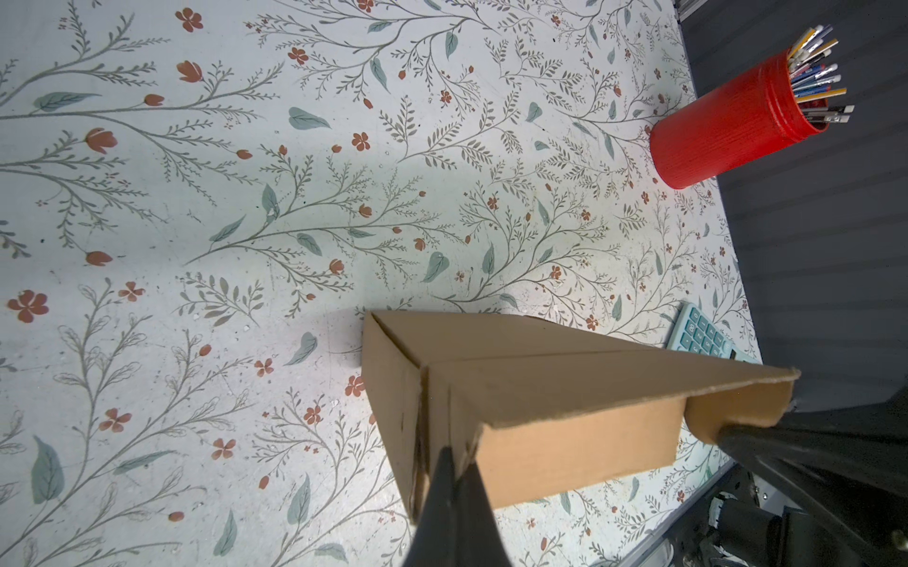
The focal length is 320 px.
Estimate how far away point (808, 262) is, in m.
0.530
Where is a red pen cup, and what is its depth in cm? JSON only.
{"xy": [745, 121], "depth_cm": 38.0}
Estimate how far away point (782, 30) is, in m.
0.512
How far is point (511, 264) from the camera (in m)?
0.345
